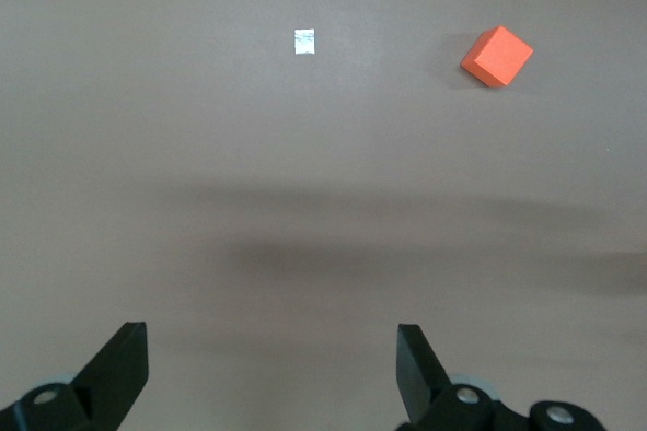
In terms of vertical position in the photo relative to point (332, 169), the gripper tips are further down.
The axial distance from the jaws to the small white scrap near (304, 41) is 38 cm.
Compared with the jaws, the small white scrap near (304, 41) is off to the right.
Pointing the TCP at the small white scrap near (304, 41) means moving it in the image up.
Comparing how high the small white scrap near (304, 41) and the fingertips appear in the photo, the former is higher.
